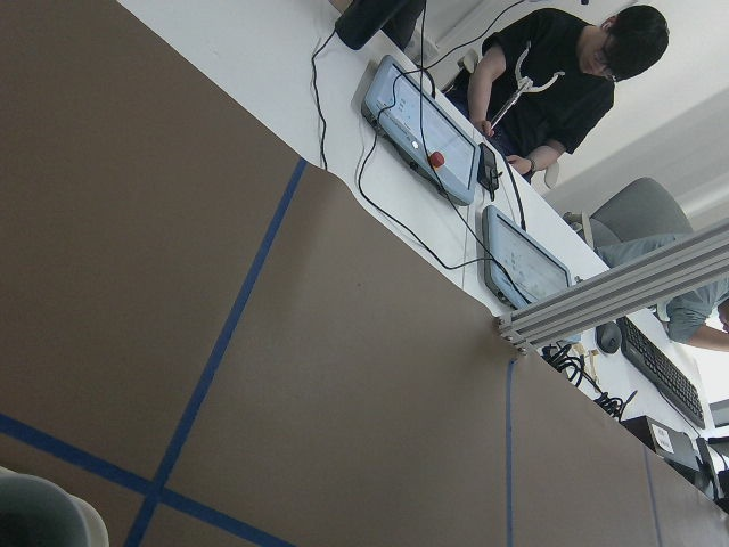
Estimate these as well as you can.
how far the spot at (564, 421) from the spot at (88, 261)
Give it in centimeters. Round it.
Around 68 centimeters, point to point.
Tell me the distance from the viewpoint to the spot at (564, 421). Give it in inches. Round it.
I'd estimate 31 inches.
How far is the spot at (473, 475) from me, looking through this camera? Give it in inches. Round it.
About 23 inches from the camera.
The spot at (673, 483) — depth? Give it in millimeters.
971 millimeters or so.
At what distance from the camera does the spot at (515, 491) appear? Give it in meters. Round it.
Roughly 0.64 meters.
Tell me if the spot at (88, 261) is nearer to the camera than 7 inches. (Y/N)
N
